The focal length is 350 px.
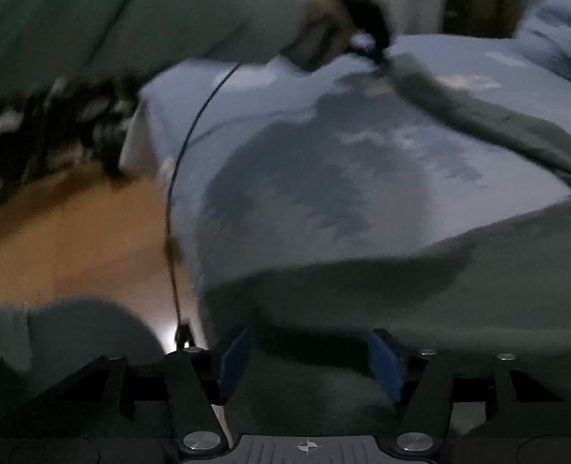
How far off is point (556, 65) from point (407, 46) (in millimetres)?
357

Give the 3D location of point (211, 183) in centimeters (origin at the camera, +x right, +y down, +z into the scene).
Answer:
(-7.2, -4.7, 34.6)

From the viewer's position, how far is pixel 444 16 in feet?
3.380

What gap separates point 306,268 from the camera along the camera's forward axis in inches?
10.18

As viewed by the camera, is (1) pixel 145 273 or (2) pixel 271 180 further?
(1) pixel 145 273

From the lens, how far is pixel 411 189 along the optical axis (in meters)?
0.318

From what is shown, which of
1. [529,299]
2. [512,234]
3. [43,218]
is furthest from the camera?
[43,218]

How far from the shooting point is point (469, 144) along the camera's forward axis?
14.74 inches

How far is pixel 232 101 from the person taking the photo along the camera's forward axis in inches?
18.82

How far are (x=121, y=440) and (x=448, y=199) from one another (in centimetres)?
31.6

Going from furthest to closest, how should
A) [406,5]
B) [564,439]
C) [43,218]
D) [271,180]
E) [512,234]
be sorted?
[43,218]
[406,5]
[271,180]
[512,234]
[564,439]

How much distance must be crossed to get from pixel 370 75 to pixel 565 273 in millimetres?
414

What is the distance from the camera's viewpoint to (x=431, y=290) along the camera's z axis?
232 mm

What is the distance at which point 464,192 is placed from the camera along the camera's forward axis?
313mm

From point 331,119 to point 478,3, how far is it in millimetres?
1131

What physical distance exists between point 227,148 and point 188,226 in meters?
0.116

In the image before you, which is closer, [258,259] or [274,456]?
[274,456]

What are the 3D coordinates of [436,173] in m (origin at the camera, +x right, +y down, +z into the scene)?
(0.149, -0.059, 0.335)

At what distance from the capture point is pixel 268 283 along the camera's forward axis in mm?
251

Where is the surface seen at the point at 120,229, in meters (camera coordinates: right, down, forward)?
(-0.541, -0.012, 1.104)

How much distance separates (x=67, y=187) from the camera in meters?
1.308

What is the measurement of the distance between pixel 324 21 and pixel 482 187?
9.91 inches
